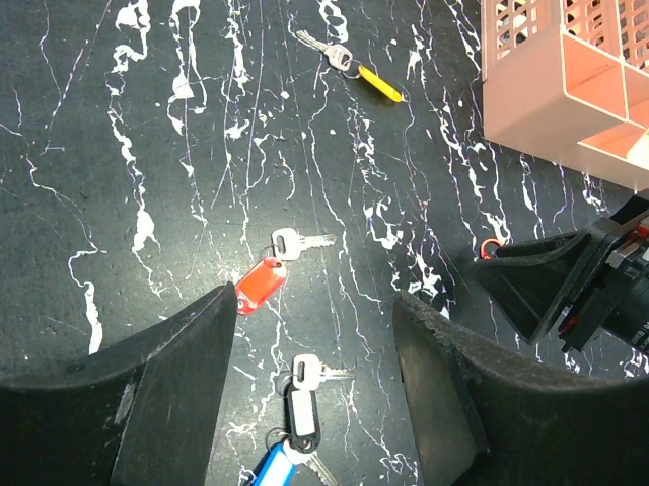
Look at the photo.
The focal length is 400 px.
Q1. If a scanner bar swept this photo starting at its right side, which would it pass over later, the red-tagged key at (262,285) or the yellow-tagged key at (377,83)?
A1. the red-tagged key

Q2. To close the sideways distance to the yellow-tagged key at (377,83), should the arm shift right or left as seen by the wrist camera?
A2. right

